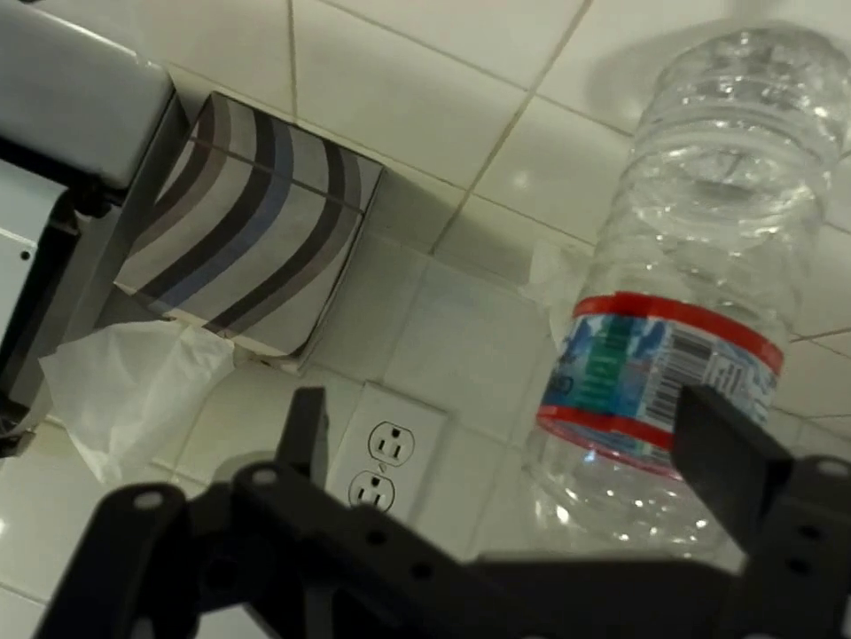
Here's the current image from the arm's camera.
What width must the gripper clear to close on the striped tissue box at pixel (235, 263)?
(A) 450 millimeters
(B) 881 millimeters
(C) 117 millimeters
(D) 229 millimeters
C
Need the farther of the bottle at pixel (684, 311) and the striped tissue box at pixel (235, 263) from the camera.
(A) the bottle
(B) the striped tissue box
B
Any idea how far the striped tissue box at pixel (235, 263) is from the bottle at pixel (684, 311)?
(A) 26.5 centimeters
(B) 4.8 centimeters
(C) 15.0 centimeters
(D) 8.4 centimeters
A
